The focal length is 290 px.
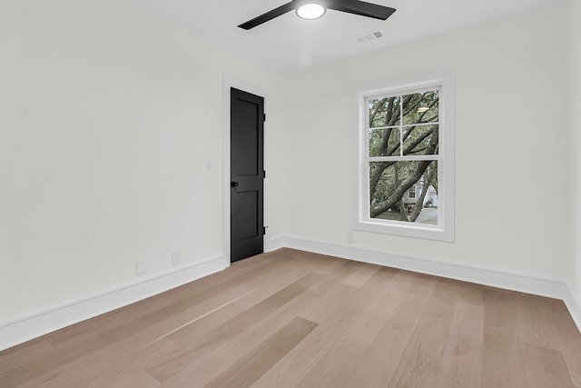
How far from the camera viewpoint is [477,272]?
300 centimetres

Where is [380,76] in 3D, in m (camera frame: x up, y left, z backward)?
(1.44, -1.11, -3.55)

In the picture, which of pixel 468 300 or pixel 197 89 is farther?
pixel 197 89

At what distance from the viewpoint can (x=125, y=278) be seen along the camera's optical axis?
2.56 m

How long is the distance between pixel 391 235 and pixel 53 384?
3.24 meters

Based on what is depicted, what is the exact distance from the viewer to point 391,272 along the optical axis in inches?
132

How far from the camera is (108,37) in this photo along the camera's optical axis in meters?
2.41

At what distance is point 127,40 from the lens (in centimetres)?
255

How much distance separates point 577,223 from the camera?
86.6 inches

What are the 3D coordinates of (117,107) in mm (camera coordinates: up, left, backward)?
(735, 1474, -2473)

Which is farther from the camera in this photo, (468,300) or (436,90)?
(436,90)

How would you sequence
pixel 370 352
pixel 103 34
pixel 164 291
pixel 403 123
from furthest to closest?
pixel 403 123 > pixel 164 291 > pixel 103 34 > pixel 370 352

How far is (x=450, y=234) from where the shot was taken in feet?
10.3

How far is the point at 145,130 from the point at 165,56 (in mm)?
783

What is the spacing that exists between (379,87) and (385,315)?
260cm

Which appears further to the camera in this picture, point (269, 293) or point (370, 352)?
point (269, 293)

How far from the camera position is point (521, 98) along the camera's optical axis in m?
2.74

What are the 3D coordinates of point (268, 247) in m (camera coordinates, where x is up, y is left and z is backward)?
(-0.78, 0.32, -4.21)

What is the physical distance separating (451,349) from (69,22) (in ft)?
11.7

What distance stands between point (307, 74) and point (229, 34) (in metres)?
1.39

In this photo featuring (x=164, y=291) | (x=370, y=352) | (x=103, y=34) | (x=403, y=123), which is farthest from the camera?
(x=403, y=123)

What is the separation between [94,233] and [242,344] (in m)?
1.50

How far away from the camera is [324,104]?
4.05 meters
